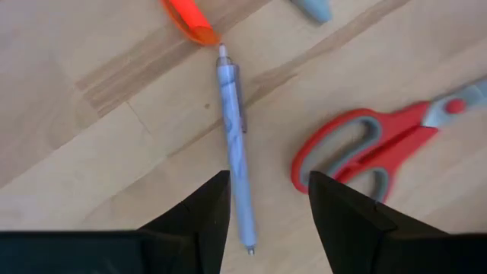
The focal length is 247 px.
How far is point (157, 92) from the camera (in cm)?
16.1
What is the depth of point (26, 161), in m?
0.166
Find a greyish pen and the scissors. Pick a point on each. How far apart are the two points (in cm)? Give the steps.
Greyish pen: at (234, 137), depth ≈ 16.0 cm
Scissors: at (357, 148), depth ≈ 16.6 cm
Difference in the image plane ≈ 8.4 cm
Depth difference = 16.6 - 16.0 = 0.6 cm
Distance = √(difference in the image plane² + depth difference²) = √(8.4² + 0.6²) = 8.4 cm
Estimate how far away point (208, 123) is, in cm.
16.6
